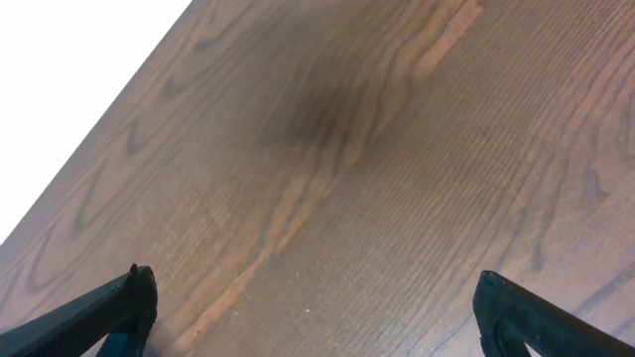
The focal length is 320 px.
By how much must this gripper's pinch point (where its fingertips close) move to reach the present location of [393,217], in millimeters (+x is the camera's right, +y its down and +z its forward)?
(74, 3, 207)

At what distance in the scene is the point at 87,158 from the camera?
46.3 centimetres

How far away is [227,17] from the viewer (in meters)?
0.431

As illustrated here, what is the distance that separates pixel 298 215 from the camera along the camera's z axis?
0.335m

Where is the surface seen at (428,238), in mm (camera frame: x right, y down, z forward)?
(102, 55, 288)

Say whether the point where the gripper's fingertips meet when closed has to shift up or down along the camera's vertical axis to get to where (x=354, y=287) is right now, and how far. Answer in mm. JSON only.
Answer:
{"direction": "down", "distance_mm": 68}

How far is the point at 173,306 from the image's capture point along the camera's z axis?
36.2cm

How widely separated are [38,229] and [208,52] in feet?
1.179

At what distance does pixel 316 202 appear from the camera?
0.331m

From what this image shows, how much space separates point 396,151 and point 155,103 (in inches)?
13.15

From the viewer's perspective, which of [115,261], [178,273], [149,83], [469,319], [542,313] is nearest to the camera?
[542,313]

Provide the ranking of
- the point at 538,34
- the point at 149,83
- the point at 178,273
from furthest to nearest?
the point at 149,83 > the point at 178,273 > the point at 538,34

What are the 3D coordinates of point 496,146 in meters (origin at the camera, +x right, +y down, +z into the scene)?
(0.162, -0.027, 0.285)

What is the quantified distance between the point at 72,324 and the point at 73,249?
0.467 meters

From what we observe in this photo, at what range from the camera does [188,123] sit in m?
0.414

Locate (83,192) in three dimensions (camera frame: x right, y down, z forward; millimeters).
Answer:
(-326, 22, 451)

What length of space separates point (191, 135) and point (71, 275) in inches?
9.79

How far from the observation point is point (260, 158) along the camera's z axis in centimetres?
36.5

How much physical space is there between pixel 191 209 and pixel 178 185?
39mm

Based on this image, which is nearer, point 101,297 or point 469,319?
point 101,297

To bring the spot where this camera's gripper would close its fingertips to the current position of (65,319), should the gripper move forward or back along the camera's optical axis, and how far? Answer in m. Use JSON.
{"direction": "back", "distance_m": 0.031}

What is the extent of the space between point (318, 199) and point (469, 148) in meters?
0.151

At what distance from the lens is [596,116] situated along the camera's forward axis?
264 millimetres

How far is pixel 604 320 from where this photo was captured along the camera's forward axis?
23.5cm

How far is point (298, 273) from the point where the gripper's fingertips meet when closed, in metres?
0.235

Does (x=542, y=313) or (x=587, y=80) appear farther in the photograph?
(x=587, y=80)

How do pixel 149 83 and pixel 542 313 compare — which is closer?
pixel 542 313
